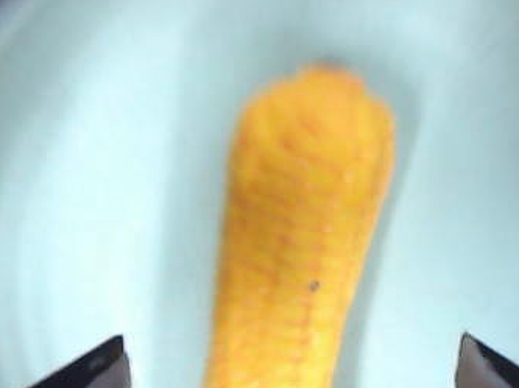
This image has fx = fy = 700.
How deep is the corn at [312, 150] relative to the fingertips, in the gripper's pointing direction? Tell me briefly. About 34 millimetres, forward only.
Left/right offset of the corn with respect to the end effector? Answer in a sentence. It comes to 4 millimetres to the right.
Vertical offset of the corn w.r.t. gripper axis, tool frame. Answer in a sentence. Offset is 31 millimetres up.
